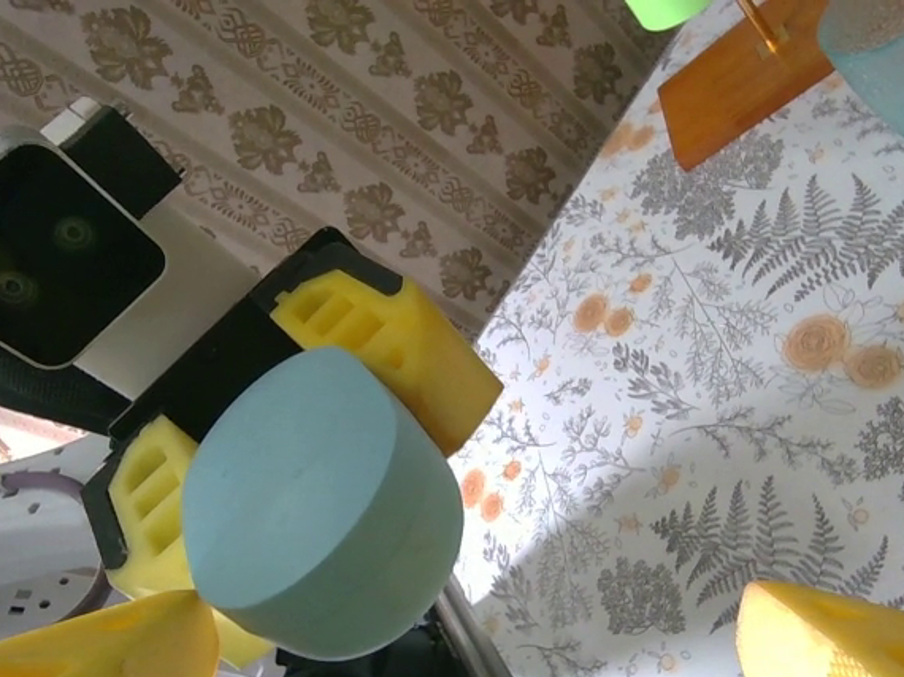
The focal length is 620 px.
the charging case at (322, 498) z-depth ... 8.3 centimeters.
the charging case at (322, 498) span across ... 3.6 centimeters.
